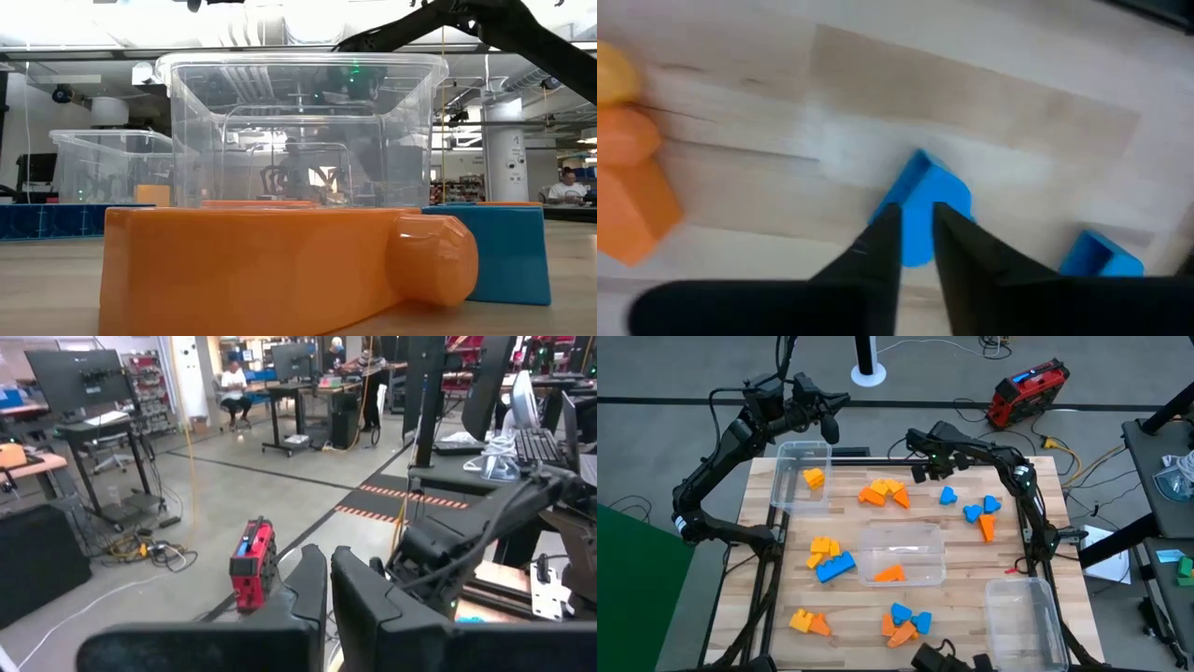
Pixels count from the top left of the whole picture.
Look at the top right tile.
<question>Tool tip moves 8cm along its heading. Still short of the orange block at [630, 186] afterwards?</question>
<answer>No.</answer>
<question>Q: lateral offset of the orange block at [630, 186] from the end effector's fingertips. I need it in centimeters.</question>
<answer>About 13.8cm to the left.</answer>
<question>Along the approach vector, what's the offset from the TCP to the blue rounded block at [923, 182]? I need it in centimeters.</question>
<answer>The blue rounded block at [923, 182] is 5.5cm ahead.</answer>
